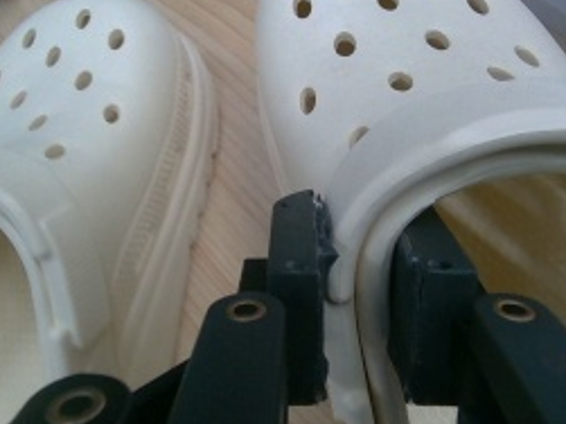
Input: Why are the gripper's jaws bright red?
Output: The gripper's jaws aren't red; they are a dark, nearly black colour.
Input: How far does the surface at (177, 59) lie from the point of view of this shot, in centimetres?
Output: Roughly 20.9 cm
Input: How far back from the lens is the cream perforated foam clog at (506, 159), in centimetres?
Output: Roughly 8.1 cm
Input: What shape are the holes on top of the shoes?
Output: Round to oval
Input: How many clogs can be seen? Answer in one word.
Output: Two
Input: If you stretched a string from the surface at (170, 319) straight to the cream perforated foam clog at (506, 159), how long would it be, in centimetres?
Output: Roughly 15.6 cm
